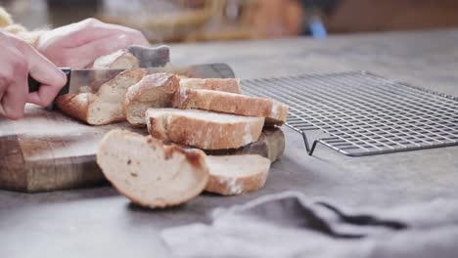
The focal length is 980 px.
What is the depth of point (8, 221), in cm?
82.3
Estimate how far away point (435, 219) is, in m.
0.79
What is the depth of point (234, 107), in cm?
95.3
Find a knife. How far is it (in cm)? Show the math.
Pixel: (111, 73)
Edge pixels: (28, 85), (232, 69)
Apparent size = √((232 - 28)² + (85 - 69)²) = 205 px
Actual size ≈ 22.0 cm
Distance = focal length · actual size / apparent size = 980 · 22.0 / 205 = 105.2 cm
